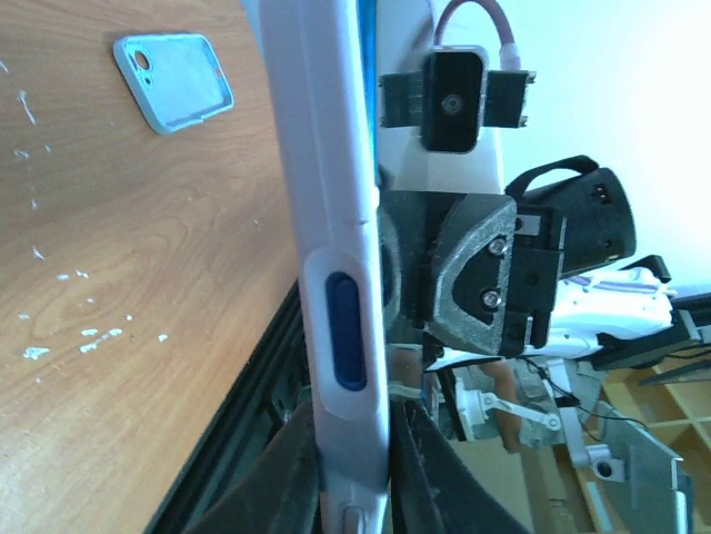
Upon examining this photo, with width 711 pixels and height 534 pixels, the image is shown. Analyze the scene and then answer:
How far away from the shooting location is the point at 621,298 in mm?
385

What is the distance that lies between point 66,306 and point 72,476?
92 millimetres

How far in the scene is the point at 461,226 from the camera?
14.4 cm

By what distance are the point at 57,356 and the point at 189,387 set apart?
106mm

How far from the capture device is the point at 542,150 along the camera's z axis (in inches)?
25.80

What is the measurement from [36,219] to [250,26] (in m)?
0.481

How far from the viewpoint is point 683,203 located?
2.200 feet

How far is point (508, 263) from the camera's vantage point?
6.76 inches

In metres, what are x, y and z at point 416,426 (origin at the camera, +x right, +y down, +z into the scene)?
(0.011, 0.028, 0.077)

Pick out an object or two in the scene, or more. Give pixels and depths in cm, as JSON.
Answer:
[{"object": "phone case", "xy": [180, 83], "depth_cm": 40.2}]

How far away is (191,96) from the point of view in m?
0.415

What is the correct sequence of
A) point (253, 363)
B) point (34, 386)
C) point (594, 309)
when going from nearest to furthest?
point (34, 386) → point (594, 309) → point (253, 363)

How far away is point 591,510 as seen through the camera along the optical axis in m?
2.955

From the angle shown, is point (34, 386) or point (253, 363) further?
point (253, 363)

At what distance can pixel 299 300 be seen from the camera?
21.39 inches

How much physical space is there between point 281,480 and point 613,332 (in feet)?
1.416

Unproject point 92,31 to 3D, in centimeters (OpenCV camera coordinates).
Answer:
(-19.2, -17.5, 31.8)

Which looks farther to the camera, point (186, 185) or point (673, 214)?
point (673, 214)
